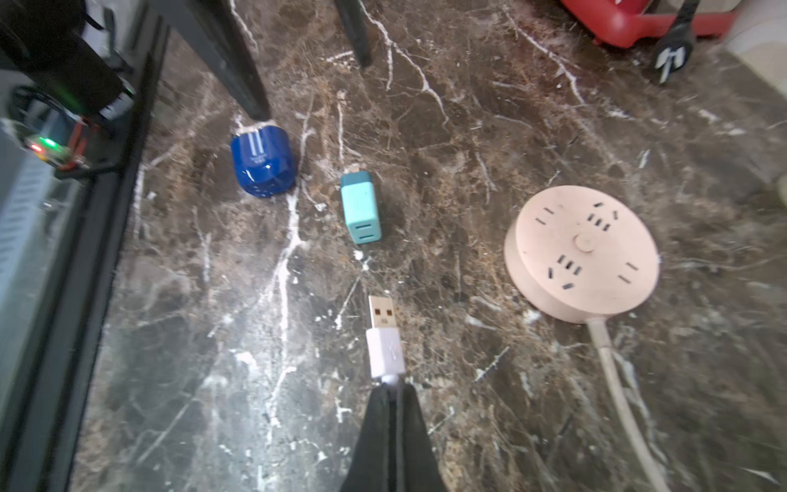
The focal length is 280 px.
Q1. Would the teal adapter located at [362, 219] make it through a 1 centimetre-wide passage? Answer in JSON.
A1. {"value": false}

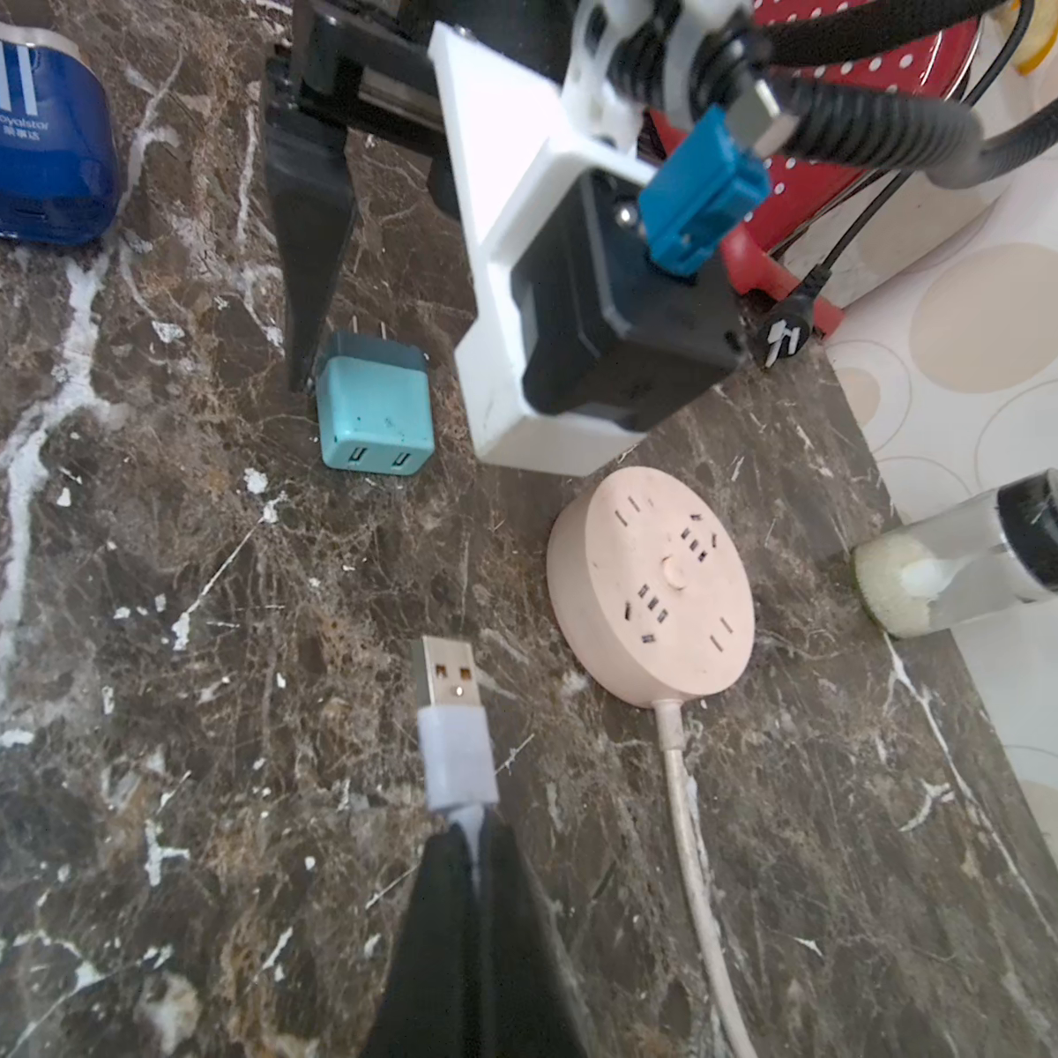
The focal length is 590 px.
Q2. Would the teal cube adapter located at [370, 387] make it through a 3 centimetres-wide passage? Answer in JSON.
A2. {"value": false}

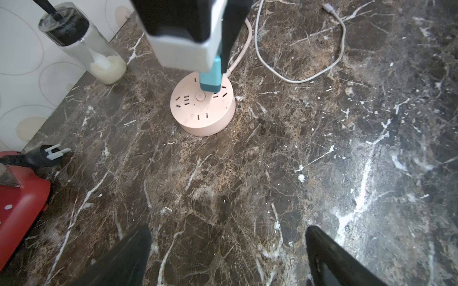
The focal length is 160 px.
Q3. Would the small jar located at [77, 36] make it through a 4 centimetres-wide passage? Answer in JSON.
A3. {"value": false}

